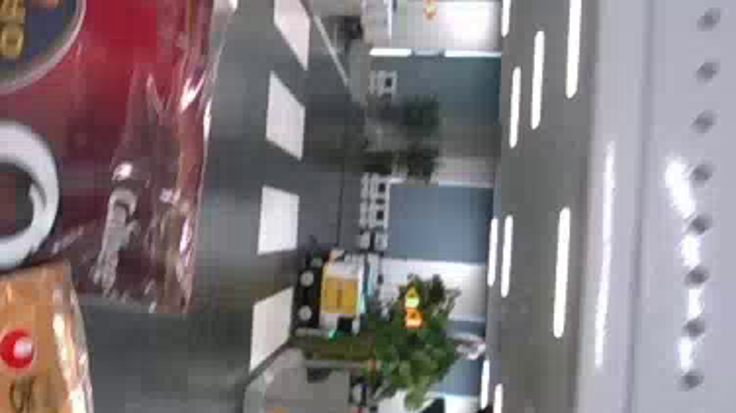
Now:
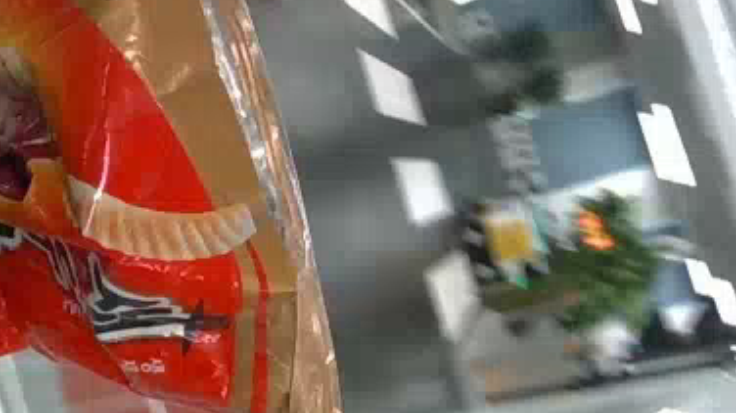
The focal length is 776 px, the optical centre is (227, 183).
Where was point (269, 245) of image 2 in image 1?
moved
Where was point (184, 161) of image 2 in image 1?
moved
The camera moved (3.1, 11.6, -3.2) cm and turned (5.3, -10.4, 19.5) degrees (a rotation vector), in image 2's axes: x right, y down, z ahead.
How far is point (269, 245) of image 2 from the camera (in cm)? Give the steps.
Match in image 1: it moved, so can't triangulate
Depth ≈ 15.3 cm
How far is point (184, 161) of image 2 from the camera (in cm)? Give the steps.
Match in image 1: it moved, so can't triangulate
Depth ≈ 14.7 cm
